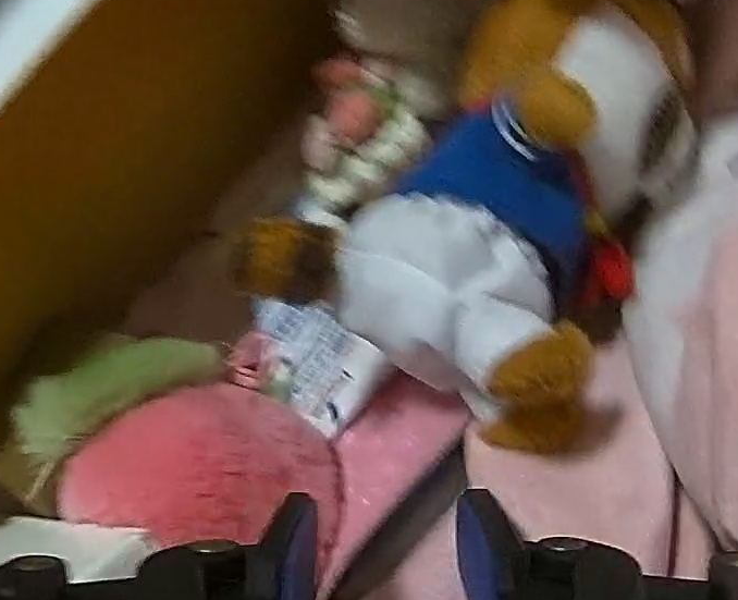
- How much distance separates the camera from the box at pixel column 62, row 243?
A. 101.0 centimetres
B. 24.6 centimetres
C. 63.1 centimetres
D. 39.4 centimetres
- B. 24.6 centimetres
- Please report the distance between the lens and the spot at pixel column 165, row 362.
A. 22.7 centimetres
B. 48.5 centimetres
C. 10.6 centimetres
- A. 22.7 centimetres
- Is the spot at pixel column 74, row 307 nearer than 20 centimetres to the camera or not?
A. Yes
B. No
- B. No
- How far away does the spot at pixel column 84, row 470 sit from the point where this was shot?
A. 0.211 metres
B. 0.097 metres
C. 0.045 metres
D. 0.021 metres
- A. 0.211 metres
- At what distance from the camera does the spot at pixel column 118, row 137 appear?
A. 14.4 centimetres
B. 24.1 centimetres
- B. 24.1 centimetres
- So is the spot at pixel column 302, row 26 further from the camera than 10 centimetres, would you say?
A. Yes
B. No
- A. Yes
